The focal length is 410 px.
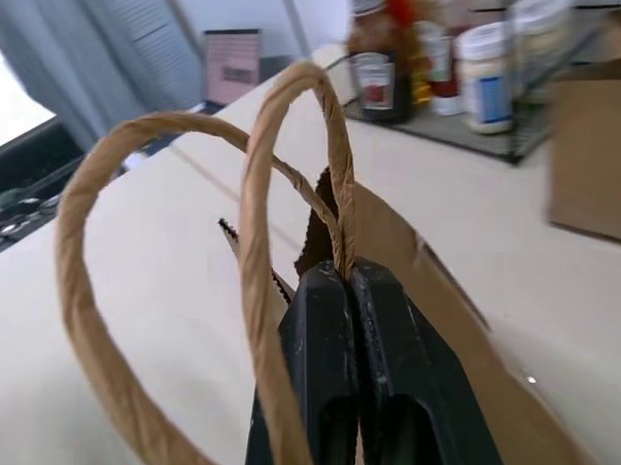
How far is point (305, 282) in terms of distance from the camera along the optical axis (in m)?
0.078

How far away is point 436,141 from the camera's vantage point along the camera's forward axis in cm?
46.6

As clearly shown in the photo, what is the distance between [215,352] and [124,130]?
0.302m

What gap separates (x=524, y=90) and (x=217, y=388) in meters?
0.398

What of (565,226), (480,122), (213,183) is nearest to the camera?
(565,226)

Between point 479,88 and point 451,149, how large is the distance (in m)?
0.068

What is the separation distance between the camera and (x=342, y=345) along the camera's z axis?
0.064 m

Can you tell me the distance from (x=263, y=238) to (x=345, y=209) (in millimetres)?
28

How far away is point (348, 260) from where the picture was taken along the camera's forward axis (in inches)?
3.54

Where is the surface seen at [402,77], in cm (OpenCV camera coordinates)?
(10.9, -18.3, 48.1)

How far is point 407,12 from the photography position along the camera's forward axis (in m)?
0.456

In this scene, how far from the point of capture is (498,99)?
404mm

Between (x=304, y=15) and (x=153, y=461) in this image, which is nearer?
(x=153, y=461)

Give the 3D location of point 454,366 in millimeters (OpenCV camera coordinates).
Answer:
(23, 21, 63)

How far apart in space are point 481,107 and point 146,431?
1.415ft

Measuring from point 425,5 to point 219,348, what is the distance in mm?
403

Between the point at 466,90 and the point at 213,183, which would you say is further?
the point at 213,183

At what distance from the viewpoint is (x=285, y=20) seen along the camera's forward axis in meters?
0.918

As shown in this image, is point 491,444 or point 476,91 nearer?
point 491,444

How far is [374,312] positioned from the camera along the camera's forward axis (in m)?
0.070

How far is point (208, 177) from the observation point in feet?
1.942

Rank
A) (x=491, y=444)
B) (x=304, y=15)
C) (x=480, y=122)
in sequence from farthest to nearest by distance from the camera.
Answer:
(x=304, y=15), (x=480, y=122), (x=491, y=444)

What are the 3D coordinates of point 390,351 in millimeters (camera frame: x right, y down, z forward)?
(13, 19, 63)
